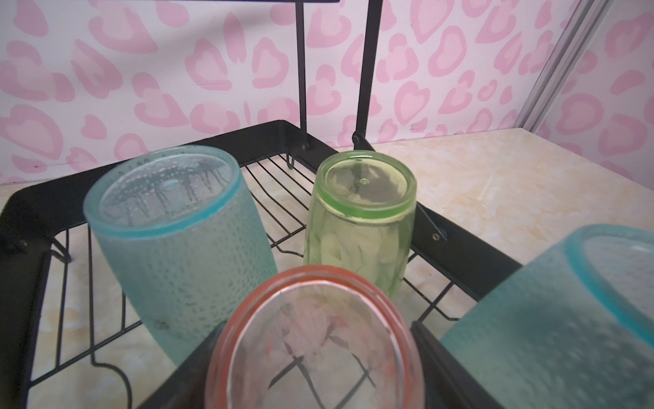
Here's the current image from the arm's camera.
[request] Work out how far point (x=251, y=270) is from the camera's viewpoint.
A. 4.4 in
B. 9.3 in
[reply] A
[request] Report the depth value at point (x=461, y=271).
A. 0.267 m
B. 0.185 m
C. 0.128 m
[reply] B
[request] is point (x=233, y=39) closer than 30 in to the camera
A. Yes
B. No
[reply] A
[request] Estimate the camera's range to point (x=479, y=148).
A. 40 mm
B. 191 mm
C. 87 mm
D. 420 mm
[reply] D
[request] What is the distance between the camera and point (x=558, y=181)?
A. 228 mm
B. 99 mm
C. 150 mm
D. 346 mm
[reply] D
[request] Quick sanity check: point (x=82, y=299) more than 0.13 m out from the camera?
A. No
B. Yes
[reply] B
